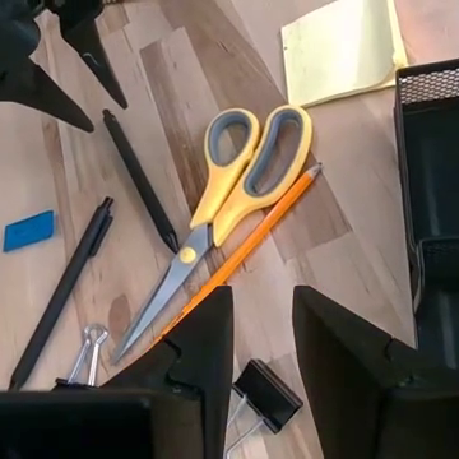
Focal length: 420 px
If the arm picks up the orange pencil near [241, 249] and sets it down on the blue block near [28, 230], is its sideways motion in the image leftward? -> yes
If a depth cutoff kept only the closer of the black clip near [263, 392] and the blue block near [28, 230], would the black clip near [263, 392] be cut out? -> no
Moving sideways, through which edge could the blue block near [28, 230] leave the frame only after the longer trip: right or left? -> right
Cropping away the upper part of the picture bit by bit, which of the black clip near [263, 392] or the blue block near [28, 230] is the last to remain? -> the black clip
